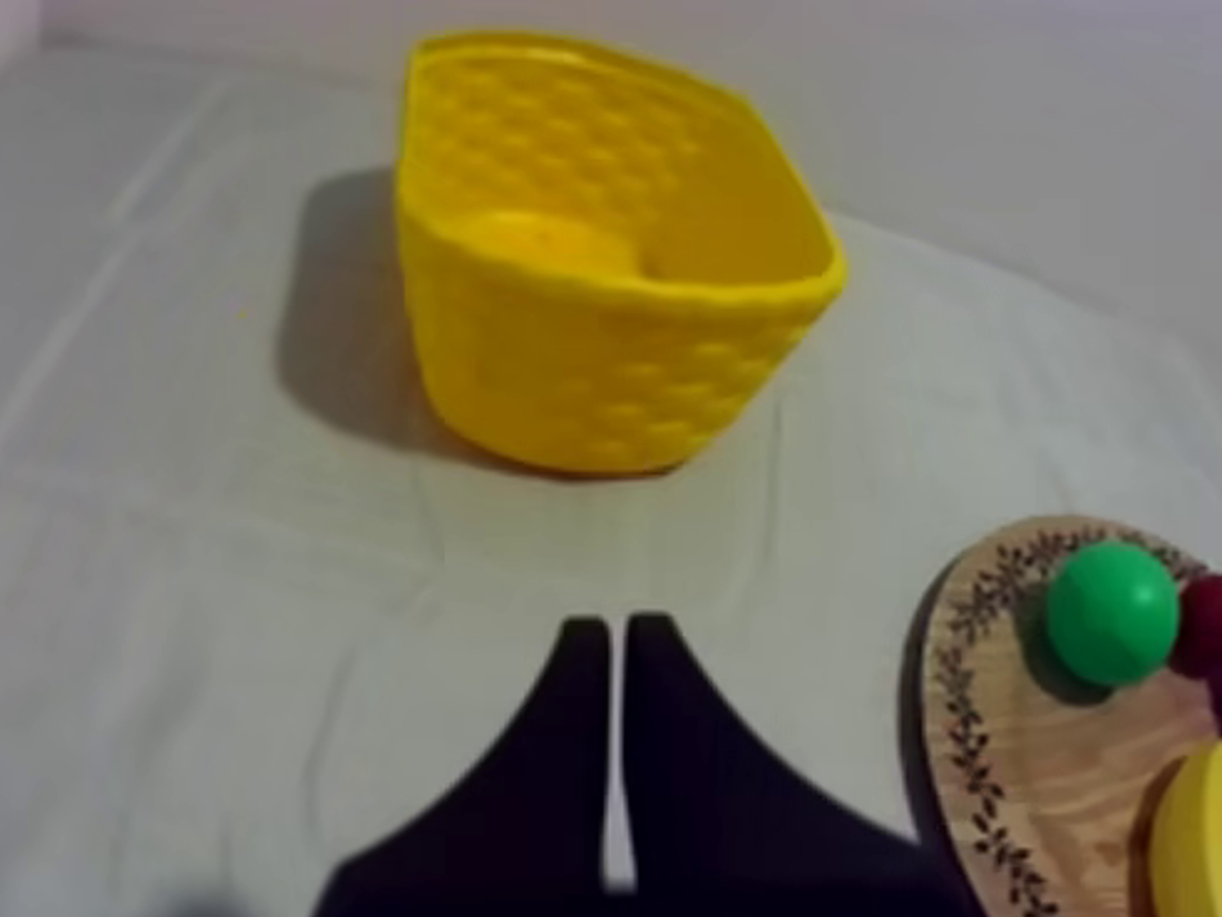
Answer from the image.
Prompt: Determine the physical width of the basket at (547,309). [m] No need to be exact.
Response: 0.18m or so.

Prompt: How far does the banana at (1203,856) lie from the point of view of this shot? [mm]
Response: 314mm.

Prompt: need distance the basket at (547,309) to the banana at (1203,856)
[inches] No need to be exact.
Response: Best guess: 14in.

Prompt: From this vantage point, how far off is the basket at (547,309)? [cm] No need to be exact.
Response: Close to 35cm.

